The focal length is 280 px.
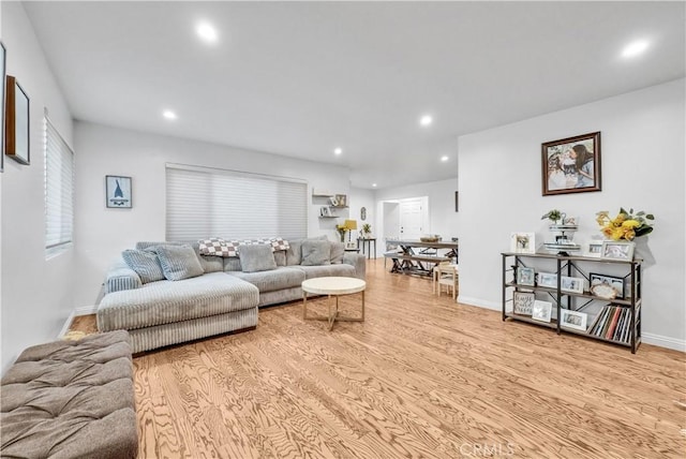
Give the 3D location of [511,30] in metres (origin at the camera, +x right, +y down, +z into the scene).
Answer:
(1.11, -1.31, 1.84)

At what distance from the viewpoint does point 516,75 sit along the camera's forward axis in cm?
240

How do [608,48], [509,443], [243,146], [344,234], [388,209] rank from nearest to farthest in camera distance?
1. [509,443]
2. [608,48]
3. [243,146]
4. [344,234]
5. [388,209]

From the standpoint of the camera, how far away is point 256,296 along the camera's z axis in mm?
2973

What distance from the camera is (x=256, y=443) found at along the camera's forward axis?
1.42 m

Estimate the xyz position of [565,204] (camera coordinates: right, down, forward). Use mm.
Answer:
(2480, -281, 3111)

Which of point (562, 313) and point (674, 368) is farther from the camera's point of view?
point (562, 313)

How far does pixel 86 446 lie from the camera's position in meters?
0.86

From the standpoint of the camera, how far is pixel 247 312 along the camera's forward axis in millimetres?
2949

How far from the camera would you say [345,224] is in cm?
603

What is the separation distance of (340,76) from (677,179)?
315 centimetres

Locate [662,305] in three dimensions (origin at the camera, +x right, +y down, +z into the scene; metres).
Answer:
(2.96, 0.70, 2.58)

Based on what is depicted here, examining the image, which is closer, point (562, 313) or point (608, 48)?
point (608, 48)

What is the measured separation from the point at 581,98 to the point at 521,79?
0.91 metres

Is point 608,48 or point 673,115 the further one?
point 673,115

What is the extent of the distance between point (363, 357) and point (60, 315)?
2.88 metres

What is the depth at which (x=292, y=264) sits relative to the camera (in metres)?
4.66

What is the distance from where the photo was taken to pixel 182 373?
2109mm

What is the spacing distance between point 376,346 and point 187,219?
3405 mm

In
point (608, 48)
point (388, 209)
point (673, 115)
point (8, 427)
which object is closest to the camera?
point (8, 427)

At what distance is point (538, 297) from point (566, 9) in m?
2.88

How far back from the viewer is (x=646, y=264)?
8.70ft

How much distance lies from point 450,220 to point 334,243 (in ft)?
14.3
